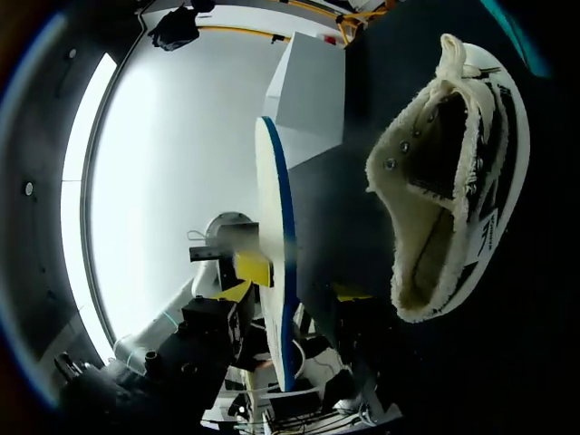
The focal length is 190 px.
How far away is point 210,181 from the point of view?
1434 mm

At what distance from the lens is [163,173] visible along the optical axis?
1308 mm

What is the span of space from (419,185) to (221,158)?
5.073ft

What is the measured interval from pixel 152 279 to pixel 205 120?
1.495 meters

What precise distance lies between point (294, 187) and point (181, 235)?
1247mm

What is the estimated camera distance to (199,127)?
1.345 metres

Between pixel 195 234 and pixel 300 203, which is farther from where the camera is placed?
pixel 195 234

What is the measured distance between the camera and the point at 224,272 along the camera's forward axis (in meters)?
0.231

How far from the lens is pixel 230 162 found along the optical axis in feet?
4.796

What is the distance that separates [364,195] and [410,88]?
0.183m

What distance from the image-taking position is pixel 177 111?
1258 millimetres

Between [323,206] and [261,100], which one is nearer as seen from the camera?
[323,206]

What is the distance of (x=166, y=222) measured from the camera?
1367 millimetres

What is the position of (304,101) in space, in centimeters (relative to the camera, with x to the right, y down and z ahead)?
(2.6, -22.3, 32.7)

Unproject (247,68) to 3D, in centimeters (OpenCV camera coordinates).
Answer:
(-39.9, -136.5, 136.2)

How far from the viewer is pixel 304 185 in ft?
1.756

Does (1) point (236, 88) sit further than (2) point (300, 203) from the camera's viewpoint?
Yes
